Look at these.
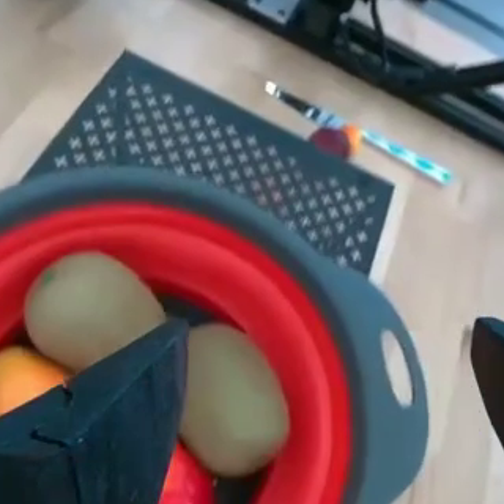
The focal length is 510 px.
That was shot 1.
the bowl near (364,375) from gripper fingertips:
0.11 meters
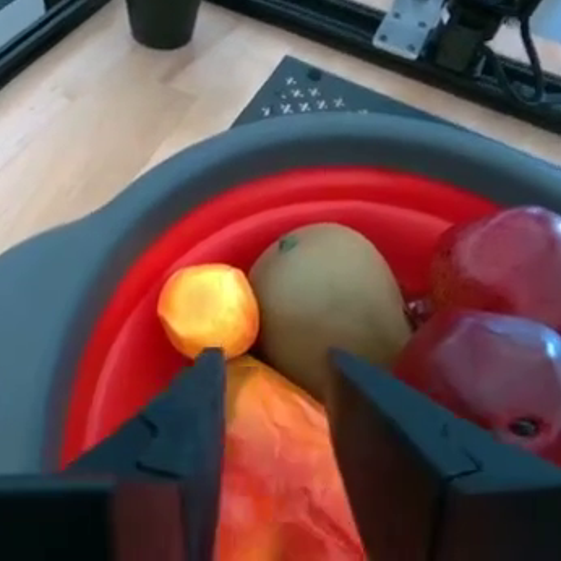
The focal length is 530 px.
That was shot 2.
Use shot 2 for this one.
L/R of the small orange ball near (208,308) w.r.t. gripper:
Left
